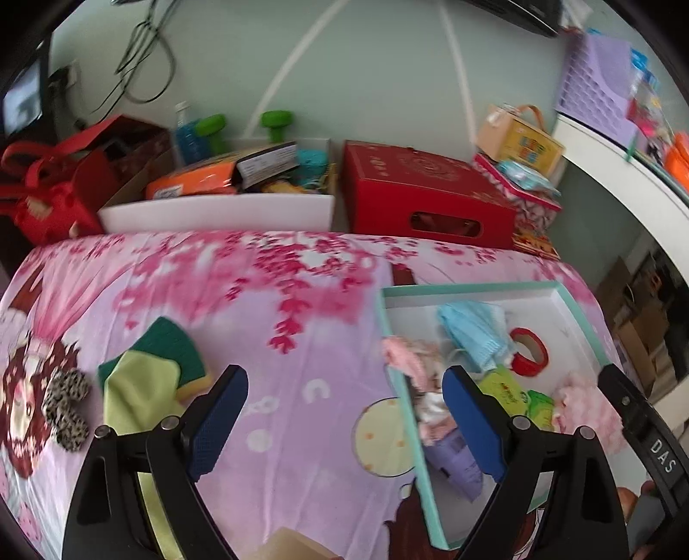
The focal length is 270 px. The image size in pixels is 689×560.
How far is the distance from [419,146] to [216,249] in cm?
55.0

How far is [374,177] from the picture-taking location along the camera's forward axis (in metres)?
0.395

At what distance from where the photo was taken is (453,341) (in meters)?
0.242

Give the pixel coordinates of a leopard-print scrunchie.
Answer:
(64, 404)

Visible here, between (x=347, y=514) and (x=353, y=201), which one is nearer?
(x=347, y=514)

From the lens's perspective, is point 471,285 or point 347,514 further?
point 471,285

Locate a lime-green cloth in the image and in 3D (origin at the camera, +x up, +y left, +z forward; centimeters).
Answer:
(137, 392), at (-7.0, 15.1, 14.1)

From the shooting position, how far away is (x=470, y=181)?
1.567 feet

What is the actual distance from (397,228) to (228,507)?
43.2 centimetres

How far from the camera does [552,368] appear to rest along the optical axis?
232 mm

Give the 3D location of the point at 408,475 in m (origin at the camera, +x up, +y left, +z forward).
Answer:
(-0.137, -0.050, 0.165)

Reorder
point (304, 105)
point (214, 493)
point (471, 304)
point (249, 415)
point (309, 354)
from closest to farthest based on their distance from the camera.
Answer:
point (214, 493), point (249, 415), point (309, 354), point (471, 304), point (304, 105)

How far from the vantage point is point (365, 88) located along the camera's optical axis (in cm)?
46.3

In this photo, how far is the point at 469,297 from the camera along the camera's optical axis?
0.279 m

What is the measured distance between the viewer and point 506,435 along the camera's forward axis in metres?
0.063

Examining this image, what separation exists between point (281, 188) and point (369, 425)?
14.77 inches

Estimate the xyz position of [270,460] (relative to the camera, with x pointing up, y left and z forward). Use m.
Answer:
(-0.120, 0.054, 0.162)

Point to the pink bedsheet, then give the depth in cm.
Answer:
[301, 344], 23.4 cm

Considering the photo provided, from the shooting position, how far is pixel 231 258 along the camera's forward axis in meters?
0.295

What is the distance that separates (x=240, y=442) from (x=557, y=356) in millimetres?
354
